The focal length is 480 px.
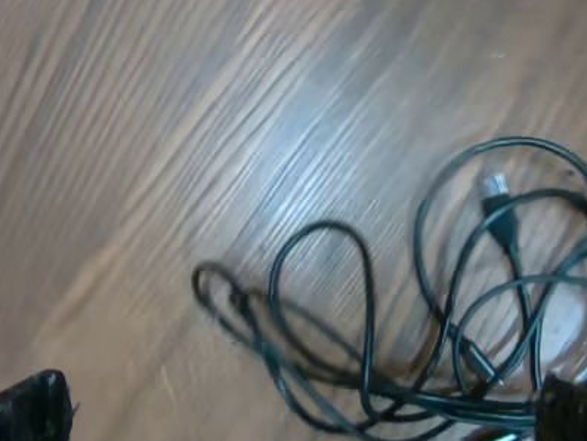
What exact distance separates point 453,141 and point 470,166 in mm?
19

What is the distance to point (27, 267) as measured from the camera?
32.7 centimetres

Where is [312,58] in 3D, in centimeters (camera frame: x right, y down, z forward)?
(1.3, -10.2, 30.6)

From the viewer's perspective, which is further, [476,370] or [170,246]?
[170,246]

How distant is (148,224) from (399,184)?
163mm

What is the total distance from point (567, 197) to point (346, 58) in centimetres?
15.9

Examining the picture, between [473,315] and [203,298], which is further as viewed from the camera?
[203,298]

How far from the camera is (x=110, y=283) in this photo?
1.045ft

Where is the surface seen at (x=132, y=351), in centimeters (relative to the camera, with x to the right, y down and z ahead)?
(-10.5, 8.5, 31.5)

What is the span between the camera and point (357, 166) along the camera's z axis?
0.300m

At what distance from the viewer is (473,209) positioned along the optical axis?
0.952ft

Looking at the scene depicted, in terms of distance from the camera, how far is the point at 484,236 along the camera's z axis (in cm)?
28.9

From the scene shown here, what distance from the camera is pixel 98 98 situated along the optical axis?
32.4 cm

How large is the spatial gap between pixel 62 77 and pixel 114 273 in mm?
136

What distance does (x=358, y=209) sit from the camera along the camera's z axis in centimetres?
29.9

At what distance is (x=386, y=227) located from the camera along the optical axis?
11.67 inches
